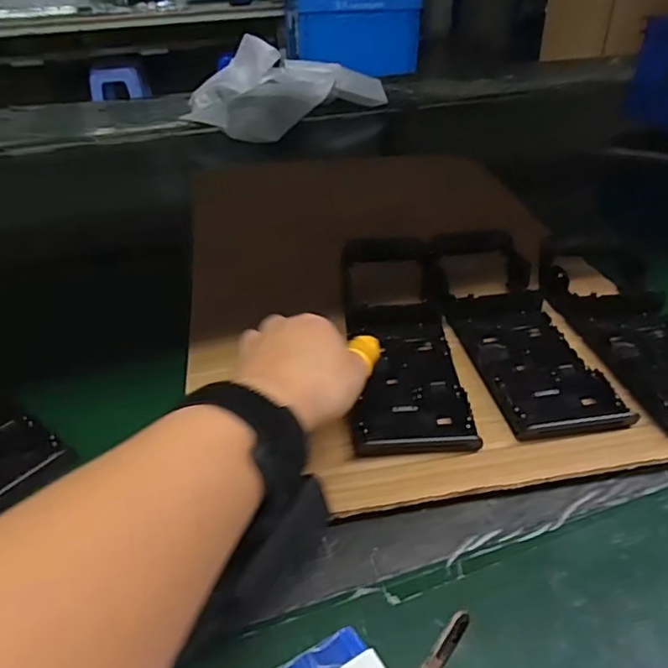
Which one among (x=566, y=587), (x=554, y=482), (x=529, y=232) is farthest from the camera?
(x=529, y=232)

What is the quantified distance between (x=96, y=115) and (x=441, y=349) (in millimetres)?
1082

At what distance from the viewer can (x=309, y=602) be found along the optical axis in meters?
0.280

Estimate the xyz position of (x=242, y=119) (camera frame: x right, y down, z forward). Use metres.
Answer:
(-0.153, -0.357, 0.947)

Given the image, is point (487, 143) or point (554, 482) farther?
point (487, 143)

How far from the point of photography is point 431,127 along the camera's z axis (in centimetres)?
109.8

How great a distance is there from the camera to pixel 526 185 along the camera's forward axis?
3.485 feet

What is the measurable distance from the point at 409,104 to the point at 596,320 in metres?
0.774

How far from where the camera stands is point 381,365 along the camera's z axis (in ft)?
1.342

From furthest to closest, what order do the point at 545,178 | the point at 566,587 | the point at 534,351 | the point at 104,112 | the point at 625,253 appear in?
the point at 104,112 > the point at 545,178 > the point at 625,253 > the point at 534,351 > the point at 566,587

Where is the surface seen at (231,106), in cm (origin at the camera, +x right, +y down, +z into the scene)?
(-17.3, -38.3, 95.9)

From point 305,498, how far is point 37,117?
118.6 centimetres

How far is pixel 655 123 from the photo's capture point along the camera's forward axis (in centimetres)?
89.7

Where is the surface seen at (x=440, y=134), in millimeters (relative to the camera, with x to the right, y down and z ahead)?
(207, -386, 1102)

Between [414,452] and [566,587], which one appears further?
[414,452]

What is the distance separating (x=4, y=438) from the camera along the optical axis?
37.7cm

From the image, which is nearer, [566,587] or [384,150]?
[566,587]

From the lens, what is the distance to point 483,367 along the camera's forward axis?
15.95 inches

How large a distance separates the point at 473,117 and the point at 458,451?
35.22 inches

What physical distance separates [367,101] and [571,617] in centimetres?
99.5

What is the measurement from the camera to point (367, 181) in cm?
72.6

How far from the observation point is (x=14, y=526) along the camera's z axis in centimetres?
16.5

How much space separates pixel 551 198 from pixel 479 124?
0.195 meters
